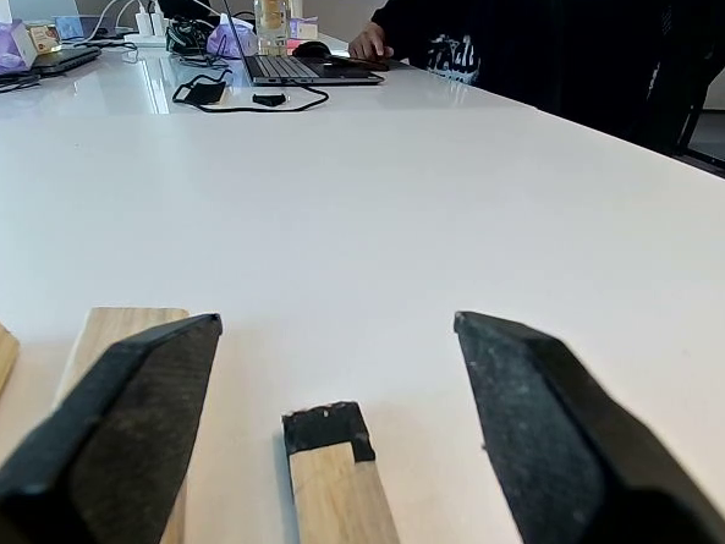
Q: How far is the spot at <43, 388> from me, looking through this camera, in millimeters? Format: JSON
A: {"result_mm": 132}
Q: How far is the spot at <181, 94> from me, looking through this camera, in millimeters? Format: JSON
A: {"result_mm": 523}
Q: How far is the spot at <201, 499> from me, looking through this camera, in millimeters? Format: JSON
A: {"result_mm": 104}
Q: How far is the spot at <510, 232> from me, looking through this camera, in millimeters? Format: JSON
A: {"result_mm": 256}
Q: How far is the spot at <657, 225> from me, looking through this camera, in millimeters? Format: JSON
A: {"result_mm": 281}
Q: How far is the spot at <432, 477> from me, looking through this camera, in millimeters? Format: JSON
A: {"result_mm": 114}
